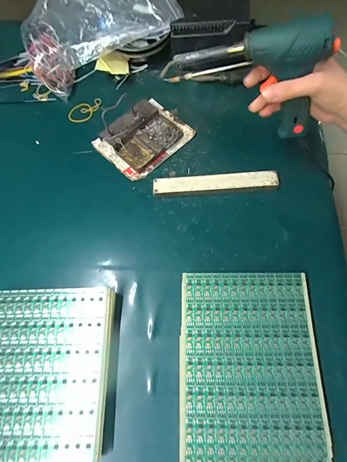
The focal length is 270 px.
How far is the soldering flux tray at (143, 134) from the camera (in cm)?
48.1
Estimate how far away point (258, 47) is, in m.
0.32
